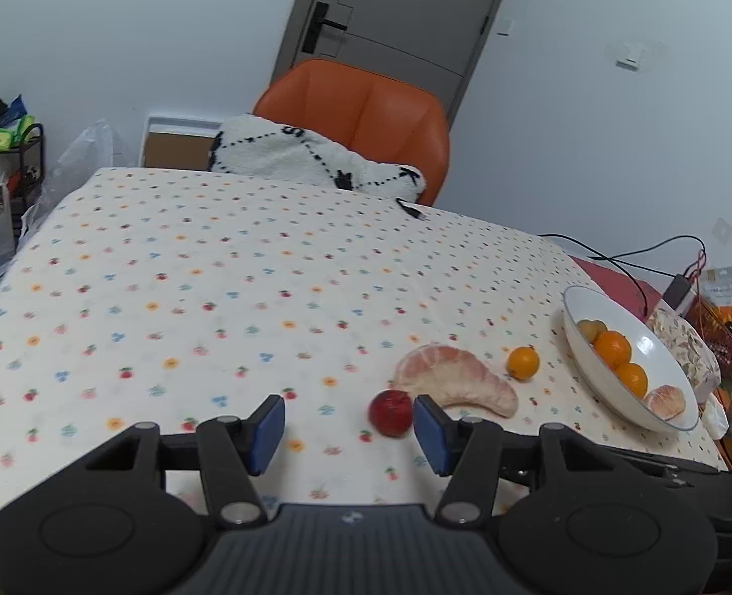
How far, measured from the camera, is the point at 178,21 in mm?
1057

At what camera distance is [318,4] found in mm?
1190

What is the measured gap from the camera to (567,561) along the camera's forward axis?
41mm

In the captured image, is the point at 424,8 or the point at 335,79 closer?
the point at 335,79

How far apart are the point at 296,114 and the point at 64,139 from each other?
1227mm

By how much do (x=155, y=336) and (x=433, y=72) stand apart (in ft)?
5.837

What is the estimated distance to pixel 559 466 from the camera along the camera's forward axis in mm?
73

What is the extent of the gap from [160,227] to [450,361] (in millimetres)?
252

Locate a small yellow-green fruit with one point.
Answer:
(590, 329)

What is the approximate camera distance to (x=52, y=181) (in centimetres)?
103.0

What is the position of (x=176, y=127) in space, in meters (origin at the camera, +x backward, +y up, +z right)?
(-1.311, 0.722, -0.778)

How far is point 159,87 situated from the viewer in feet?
3.957

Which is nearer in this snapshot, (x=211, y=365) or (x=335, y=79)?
(x=211, y=365)

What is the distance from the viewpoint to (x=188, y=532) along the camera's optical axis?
48mm

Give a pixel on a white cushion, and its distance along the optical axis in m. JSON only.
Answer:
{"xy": [305, 153], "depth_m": 0.758}

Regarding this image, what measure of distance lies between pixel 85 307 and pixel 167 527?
0.653 feet

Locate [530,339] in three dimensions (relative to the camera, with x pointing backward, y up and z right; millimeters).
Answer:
(-328, -38, 154)

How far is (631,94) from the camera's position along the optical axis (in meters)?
0.841

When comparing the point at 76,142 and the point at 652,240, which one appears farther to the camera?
the point at 76,142
